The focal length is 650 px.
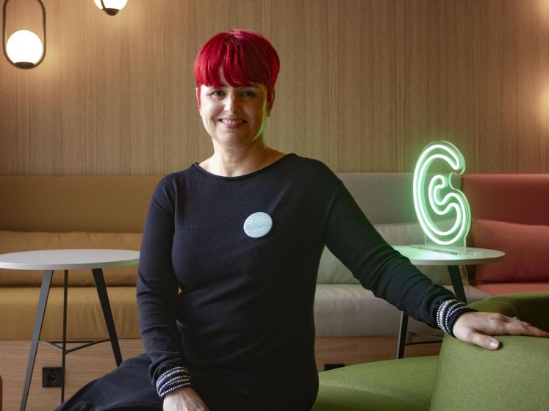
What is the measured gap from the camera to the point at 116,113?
4116 millimetres

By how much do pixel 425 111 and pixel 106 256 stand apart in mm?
2429

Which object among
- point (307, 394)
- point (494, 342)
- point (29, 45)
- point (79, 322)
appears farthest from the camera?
point (29, 45)

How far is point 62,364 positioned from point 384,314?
5.27ft

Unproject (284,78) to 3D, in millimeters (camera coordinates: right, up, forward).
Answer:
(66, 829, 4225)

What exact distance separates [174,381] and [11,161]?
10.8 feet

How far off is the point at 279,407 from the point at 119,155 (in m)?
3.08

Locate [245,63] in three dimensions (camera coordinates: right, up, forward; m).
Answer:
(-0.06, 0.29, 1.33)

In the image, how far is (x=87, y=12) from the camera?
4084mm

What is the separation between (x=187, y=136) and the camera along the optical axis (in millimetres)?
4160

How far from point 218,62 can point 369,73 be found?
307 centimetres

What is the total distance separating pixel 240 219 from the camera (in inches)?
53.3

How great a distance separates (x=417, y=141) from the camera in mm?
4288

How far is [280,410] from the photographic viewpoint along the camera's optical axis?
1311mm

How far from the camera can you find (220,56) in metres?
1.33

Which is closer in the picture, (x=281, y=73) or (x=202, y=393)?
(x=202, y=393)

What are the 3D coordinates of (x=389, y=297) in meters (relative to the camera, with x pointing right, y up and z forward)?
(0.23, -0.19, 1.34)

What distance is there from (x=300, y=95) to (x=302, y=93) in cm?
2

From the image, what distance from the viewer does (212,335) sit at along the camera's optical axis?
1314 mm

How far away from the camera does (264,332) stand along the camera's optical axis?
1309 millimetres

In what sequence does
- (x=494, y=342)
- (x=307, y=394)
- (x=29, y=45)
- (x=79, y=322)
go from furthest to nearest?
(x=29, y=45), (x=79, y=322), (x=307, y=394), (x=494, y=342)

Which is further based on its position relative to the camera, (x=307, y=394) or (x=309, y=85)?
(x=309, y=85)

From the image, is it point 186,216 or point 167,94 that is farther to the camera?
point 167,94
